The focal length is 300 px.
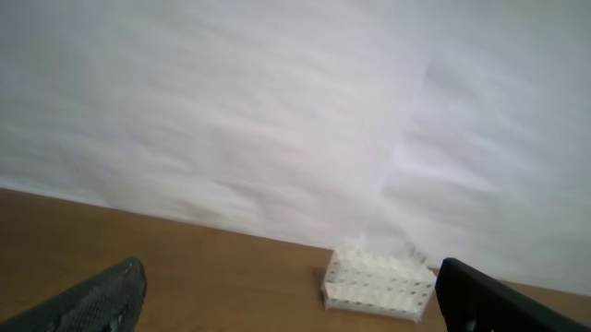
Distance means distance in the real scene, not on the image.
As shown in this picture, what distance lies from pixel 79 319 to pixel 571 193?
947 mm

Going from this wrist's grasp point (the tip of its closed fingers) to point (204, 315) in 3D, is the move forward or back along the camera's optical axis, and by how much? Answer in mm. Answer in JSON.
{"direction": "forward", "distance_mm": 331}

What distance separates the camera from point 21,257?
17.26 inches

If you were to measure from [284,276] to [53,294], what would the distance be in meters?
0.350

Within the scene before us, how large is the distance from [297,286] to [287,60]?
1.370ft

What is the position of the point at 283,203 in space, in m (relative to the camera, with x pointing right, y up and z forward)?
(-0.015, -0.079, 0.651)

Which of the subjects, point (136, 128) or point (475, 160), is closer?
point (136, 128)

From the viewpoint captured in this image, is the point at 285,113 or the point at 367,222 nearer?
the point at 285,113

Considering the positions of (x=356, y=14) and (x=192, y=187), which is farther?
(x=192, y=187)

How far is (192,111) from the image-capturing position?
0.568 m

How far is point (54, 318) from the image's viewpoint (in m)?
0.065

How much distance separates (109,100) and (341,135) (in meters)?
0.448

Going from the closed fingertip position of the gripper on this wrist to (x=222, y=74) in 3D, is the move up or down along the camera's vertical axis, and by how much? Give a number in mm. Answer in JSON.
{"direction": "up", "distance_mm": 207}

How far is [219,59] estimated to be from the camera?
54.4 cm

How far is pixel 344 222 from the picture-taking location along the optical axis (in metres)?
0.679

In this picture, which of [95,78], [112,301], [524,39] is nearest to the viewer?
[112,301]

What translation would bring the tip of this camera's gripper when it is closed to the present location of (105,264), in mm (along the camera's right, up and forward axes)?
(-292, -119, 373)

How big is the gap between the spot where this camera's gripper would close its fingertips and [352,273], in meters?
0.432

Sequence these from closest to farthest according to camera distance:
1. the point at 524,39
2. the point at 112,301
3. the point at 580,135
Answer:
1. the point at 112,301
2. the point at 524,39
3. the point at 580,135

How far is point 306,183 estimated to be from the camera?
0.641m

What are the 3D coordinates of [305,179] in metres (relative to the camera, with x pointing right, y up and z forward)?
(0.032, -0.026, 0.638)

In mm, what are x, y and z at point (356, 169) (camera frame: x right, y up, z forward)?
(144, -5, 644)

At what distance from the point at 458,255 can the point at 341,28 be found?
23.81 inches

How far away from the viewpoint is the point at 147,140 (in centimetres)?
57.9

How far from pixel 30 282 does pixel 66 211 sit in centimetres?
19.6

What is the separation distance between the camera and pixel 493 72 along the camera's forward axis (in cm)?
60.2

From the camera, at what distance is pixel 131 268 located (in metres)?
0.092
